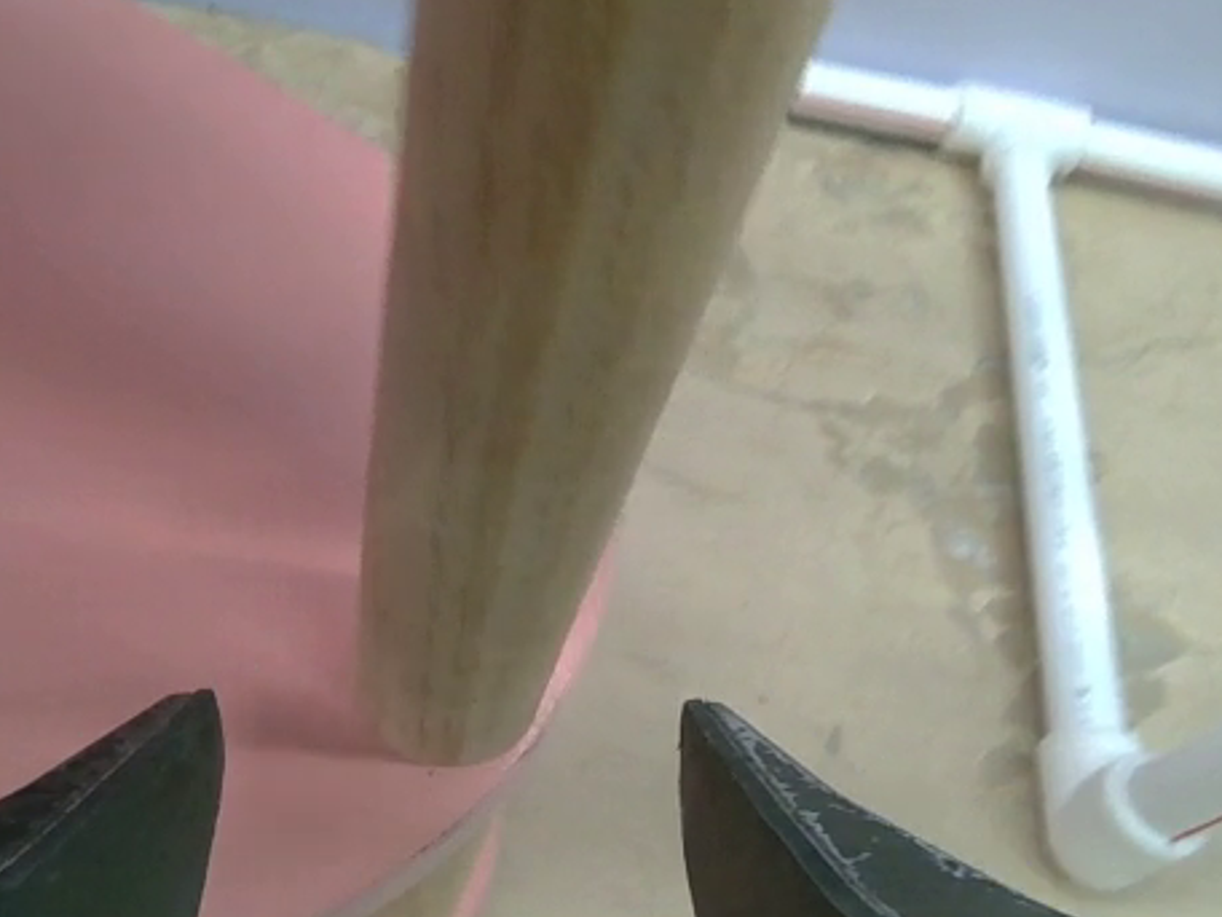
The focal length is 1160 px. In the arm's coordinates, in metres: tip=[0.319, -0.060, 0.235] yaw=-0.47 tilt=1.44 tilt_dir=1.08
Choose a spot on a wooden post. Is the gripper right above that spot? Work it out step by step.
Wooden post: at (620, 14)
Where the gripper would land: (448, 718)
Offset right in the picture ~ 0.002 m
Offset up in the picture ~ 0.003 m
Picture right, in the arm's axes = (cos(yaw), sin(yaw)) = (cos(-0.47), sin(-0.47)) = (0.892, -0.453)
Picture up, in the arm's axes = (-sin(yaw), cos(yaw)) = (0.453, 0.892)
Move = offset right * picture right + offset up * picture up = 0.002 * (0.892, -0.453) + 0.003 * (0.453, 0.892) = (0.003, 0.002) m
New position = tip + move = (0.319, -0.060) + (0.003, 0.002) = (0.322, -0.058) m
Distance to move = sqrt(0.003**2 + 0.002**2) = 0.004 m
Lined up (within 0.02 m)? 0.004 < 0.02, so yes
